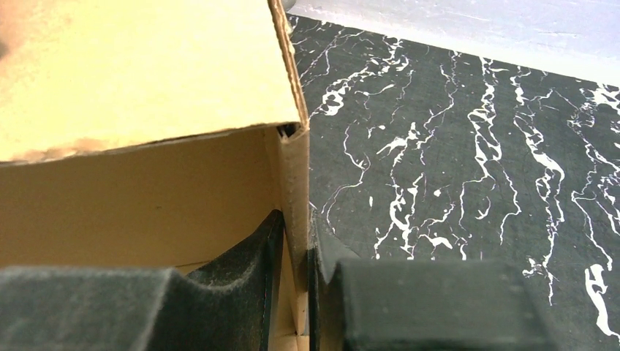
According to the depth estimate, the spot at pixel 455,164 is 29 cm from the camera.
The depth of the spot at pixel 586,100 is 36 cm.
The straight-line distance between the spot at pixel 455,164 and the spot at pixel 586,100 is 21 cm.
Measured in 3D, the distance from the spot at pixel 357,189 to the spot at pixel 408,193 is 4 cm.
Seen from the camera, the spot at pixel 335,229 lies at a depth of 25 cm.
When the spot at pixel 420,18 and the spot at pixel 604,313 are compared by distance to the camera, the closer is the spot at pixel 604,313.
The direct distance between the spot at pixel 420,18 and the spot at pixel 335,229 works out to 35 cm.
